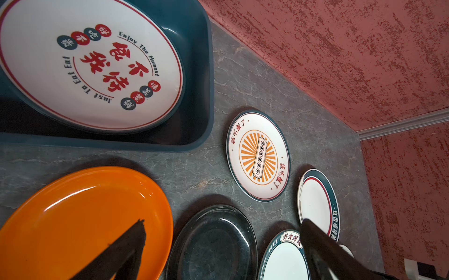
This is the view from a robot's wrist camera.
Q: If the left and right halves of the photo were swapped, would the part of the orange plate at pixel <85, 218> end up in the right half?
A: Yes
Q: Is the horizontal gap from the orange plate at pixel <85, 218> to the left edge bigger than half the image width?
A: No
